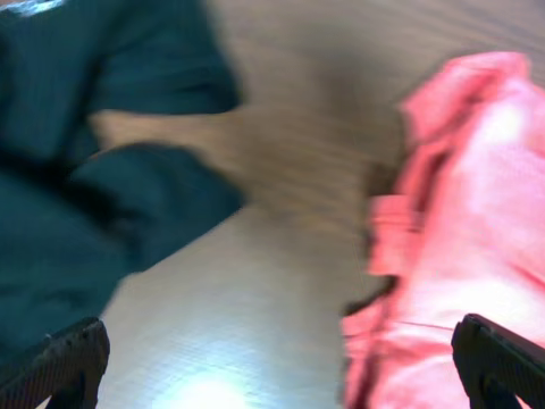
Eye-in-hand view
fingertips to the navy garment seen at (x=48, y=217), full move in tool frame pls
147 millimeters to the left; 37 millimeters down; 133 millimeters forward
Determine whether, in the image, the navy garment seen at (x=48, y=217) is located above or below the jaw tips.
Above
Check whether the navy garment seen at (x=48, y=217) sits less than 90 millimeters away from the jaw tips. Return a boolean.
False
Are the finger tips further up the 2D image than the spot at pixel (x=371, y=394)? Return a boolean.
True
